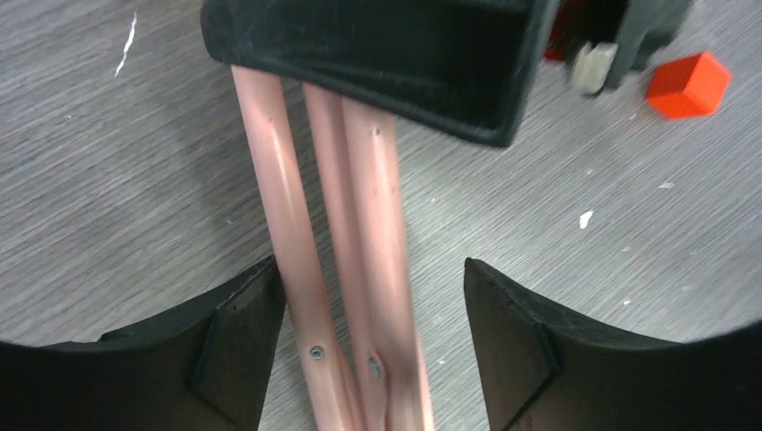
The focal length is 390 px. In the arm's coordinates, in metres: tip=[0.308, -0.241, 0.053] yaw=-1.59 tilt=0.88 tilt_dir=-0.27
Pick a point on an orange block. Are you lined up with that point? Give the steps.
Orange block: pixel (691, 80)
Where the gripper would land, going straight down: (374, 264)
Offset right in the image ≈ 0.179 m
Offset up in the image ≈ 0.089 m
Image right, in the arm's axes = (cos(yaw), sin(yaw)) = (cos(-1.59), sin(-1.59)) = (-0.019, -1.000)
Image up, in the arm's axes = (-sin(yaw), cos(yaw)) = (1.000, -0.019)
Move = offset right · image right + offset up · image up = 0.179 · (-0.019, -1.000) + 0.089 · (1.000, -0.019) = (0.086, -0.181) m
New position = tip + move = (0.308, -0.241) + (0.086, -0.181) = (0.394, -0.422) m
Distance to move = √(0.086² + (-0.181)²) = 0.200 m
Lined up (within 0.02 m)? 0.200 ≥ 0.02, so no
